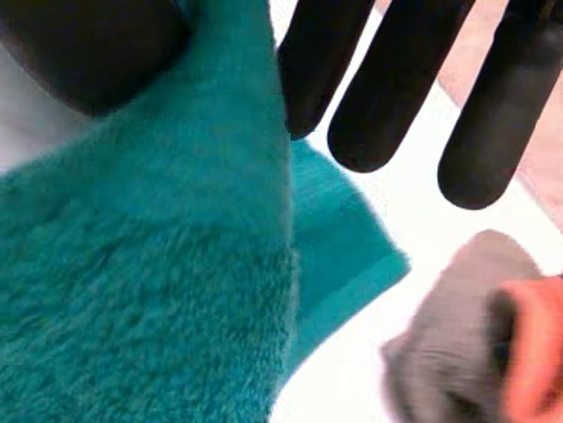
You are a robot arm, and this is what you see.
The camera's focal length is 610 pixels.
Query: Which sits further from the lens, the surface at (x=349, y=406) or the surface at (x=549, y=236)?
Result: surface at (x=549, y=236)
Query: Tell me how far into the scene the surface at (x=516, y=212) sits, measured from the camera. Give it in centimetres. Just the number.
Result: 61.1
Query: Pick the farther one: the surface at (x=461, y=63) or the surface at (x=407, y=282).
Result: surface at (x=461, y=63)
